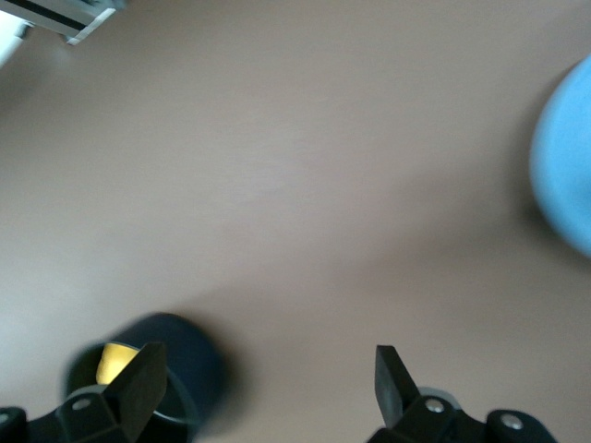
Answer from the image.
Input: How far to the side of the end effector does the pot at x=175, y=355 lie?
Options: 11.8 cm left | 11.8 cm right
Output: 11.8 cm left
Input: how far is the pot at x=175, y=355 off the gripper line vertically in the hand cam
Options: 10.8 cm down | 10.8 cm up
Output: 10.8 cm down
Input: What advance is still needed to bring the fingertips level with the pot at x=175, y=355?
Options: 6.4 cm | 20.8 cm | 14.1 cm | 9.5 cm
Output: 20.8 cm
